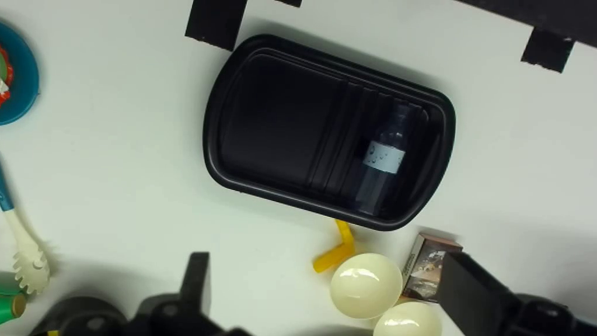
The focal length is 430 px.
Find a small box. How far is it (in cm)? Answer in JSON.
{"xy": [421, 272], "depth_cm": 49.4}
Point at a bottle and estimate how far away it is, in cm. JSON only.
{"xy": [387, 148], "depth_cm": 43.1}
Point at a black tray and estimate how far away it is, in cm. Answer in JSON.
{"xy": [299, 104], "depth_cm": 44.7}
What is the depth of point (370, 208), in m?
0.45
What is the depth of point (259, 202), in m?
0.48
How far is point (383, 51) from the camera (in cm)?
44.0
